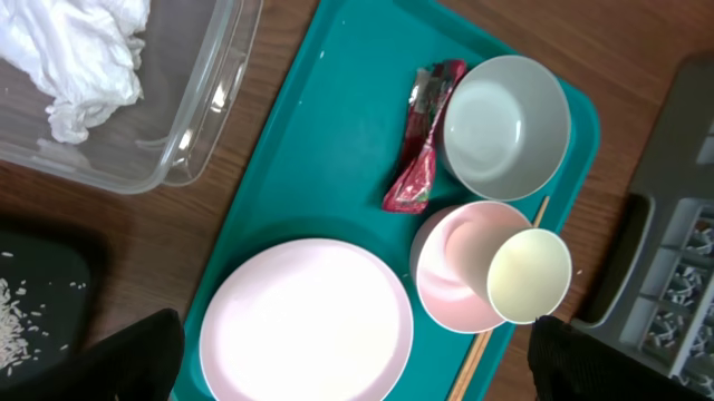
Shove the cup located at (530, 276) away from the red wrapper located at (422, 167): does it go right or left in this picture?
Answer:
Right.
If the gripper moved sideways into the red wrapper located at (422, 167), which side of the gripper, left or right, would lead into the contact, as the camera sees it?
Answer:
Right.
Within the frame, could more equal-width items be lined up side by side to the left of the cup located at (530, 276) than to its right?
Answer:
Yes.
